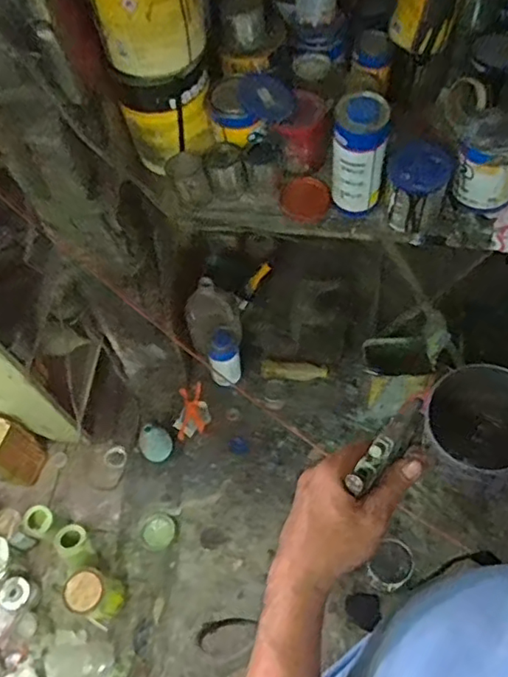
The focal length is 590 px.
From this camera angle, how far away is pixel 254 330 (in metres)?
1.71

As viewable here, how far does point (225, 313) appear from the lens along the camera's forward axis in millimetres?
1541

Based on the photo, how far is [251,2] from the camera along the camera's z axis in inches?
40.03

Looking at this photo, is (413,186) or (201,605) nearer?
(413,186)

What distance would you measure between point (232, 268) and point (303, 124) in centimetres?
77.9

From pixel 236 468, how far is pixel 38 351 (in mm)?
592

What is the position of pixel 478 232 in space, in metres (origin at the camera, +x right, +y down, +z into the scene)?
(0.392, -0.182, 1.005)

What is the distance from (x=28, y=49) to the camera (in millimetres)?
836

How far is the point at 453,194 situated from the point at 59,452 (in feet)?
3.91

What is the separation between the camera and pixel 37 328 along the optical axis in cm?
150.8

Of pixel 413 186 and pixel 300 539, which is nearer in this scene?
pixel 300 539

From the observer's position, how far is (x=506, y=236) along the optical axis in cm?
99.2

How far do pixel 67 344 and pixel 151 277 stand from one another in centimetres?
34.7

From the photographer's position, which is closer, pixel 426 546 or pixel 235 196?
pixel 235 196

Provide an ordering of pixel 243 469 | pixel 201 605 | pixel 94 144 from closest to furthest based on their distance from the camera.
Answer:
pixel 94 144 → pixel 201 605 → pixel 243 469

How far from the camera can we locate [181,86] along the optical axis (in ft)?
3.24

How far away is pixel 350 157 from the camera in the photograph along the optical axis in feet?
3.02

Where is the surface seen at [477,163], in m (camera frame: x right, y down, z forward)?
(0.362, -0.280, 0.938)

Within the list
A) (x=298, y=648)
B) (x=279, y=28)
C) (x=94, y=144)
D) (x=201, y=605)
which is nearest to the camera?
(x=298, y=648)

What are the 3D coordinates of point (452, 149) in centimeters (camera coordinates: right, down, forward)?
(32.4, -30.5, 94.9)

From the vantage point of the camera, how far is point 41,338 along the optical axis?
1.55 meters

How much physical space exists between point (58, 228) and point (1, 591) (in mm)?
862

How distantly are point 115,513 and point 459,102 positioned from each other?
4.044ft
